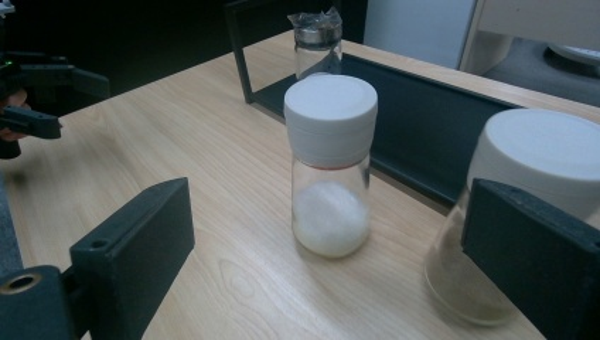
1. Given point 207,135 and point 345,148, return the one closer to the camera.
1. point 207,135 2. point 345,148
2
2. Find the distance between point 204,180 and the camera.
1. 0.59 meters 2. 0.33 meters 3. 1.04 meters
2
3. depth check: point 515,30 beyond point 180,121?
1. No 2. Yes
2
